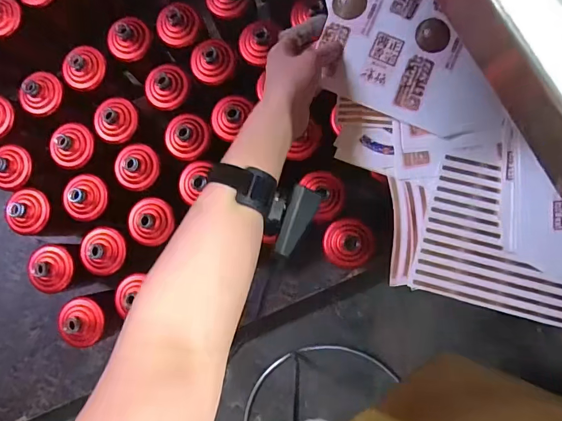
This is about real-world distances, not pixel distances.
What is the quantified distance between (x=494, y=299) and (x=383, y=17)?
33.8cm

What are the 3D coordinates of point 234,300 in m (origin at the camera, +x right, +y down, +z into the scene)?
(-0.036, 0.071, 0.305)

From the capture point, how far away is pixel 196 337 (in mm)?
254

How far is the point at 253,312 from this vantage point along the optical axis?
818 mm

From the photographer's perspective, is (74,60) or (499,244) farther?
(74,60)

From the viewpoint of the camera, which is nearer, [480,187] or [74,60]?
[480,187]

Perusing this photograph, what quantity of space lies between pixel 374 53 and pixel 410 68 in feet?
0.141

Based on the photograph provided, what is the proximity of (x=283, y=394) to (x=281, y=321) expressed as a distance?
154 mm

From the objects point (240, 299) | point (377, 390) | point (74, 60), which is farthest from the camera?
point (377, 390)

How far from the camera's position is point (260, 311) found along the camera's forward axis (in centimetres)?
81.4

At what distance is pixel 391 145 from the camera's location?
1.510ft

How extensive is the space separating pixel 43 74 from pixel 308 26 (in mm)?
537

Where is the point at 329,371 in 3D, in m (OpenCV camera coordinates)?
(0.103, 0.346, 0.840)

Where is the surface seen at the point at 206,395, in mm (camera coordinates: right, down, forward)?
(-46, 114, 238)

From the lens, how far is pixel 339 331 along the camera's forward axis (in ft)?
2.918

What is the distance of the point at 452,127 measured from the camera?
434 millimetres

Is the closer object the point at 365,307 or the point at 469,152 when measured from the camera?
the point at 469,152

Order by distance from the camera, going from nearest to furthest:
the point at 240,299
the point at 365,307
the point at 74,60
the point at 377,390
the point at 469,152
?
the point at 240,299 → the point at 469,152 → the point at 74,60 → the point at 377,390 → the point at 365,307

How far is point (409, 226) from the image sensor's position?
462 mm

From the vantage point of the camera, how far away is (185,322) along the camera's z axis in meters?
0.255

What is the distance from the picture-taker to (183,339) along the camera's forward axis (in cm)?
24.7

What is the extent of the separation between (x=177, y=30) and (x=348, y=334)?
2.343ft

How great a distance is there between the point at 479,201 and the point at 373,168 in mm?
121
